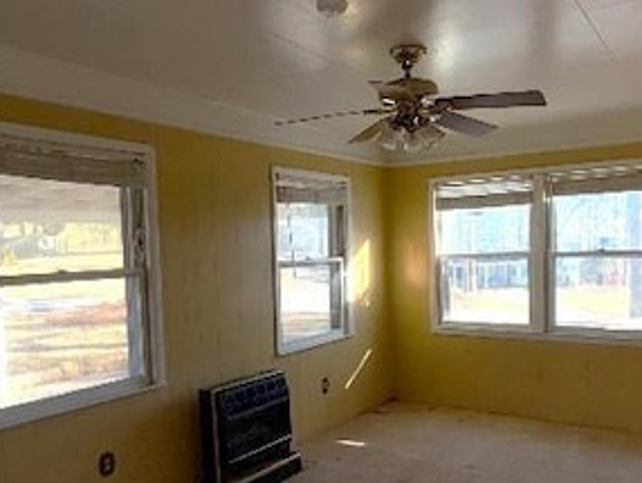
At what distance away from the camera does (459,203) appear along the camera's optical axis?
5239 millimetres

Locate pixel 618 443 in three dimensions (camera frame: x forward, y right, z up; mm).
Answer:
(4173, 2156, -1464)

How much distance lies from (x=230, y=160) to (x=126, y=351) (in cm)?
136

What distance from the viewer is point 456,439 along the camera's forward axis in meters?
4.45

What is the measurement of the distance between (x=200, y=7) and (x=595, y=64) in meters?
2.03

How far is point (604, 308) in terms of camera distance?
460 cm

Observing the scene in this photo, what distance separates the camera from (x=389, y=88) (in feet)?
8.86

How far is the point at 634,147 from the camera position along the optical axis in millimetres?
4324

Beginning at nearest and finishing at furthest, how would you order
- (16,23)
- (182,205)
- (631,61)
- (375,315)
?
(16,23)
(631,61)
(182,205)
(375,315)

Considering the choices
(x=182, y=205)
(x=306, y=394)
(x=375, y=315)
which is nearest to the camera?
(x=182, y=205)

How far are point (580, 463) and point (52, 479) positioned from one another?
3136mm

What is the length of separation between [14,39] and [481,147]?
3440 millimetres

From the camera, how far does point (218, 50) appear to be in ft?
9.57

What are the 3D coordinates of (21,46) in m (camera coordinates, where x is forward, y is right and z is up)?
(2.89, -1.32, 0.85)

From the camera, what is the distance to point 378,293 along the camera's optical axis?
18.1ft

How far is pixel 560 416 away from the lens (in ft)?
15.5

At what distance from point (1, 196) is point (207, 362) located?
1.51m

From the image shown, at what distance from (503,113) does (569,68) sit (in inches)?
37.4

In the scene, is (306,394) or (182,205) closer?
(182,205)

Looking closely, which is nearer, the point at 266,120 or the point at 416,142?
the point at 416,142

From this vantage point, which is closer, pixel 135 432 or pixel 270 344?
pixel 135 432

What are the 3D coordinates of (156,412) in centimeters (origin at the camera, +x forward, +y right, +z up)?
(349, -92, -98)

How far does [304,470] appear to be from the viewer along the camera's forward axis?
156 inches
